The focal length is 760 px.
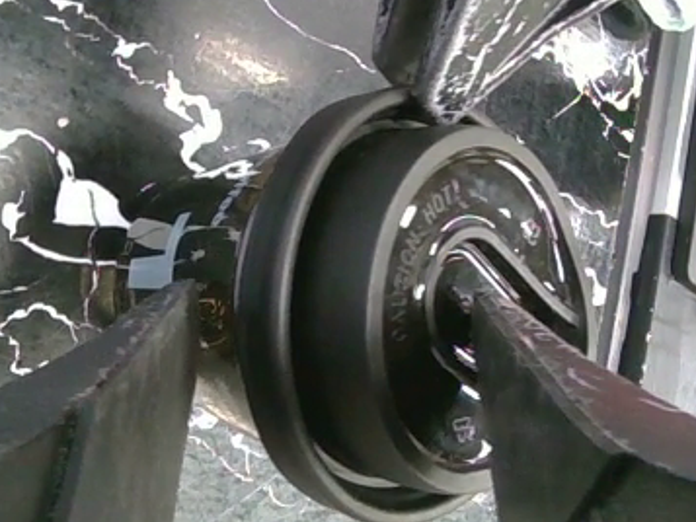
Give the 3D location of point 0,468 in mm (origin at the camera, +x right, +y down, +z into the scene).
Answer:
(-28, 17, 63)

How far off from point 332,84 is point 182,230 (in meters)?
0.107

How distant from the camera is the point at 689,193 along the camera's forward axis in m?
0.404

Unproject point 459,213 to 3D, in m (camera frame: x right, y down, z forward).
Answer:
(0.021, -0.009, 0.142)

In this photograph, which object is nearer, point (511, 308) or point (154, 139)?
point (511, 308)

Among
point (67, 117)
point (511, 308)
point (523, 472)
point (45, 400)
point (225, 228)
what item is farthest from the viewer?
point (67, 117)

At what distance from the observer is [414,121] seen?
146 millimetres

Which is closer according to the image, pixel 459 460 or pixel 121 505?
pixel 121 505

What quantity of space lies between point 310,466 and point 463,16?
82 millimetres

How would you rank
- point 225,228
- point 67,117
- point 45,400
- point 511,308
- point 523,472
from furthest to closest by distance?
point 67,117
point 225,228
point 511,308
point 523,472
point 45,400

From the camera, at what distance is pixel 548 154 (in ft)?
1.116

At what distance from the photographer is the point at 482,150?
14.6 cm

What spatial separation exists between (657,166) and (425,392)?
0.315 m

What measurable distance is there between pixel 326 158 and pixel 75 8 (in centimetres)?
11.1

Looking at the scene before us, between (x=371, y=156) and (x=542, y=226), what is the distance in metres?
0.044

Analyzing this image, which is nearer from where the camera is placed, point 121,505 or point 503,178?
point 121,505

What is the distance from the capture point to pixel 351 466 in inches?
5.45

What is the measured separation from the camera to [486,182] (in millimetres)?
147

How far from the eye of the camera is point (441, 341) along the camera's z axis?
14.0cm

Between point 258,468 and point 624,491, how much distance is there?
7.29 inches

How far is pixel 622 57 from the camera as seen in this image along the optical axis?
14.95 inches

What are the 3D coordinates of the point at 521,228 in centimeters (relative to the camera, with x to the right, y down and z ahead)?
(3.5, -0.7, 15.3)

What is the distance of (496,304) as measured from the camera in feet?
0.442
